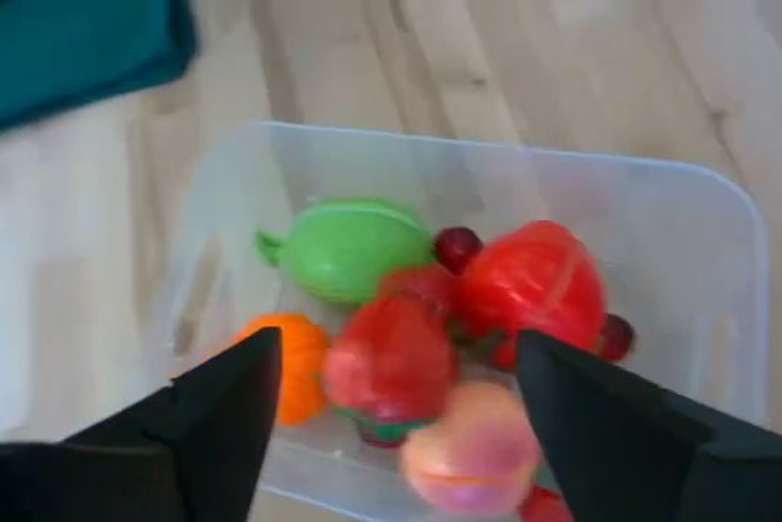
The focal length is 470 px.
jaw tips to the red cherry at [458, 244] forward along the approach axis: 11 cm
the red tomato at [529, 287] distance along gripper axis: 6 cm
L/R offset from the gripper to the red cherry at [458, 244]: Right by 4 cm
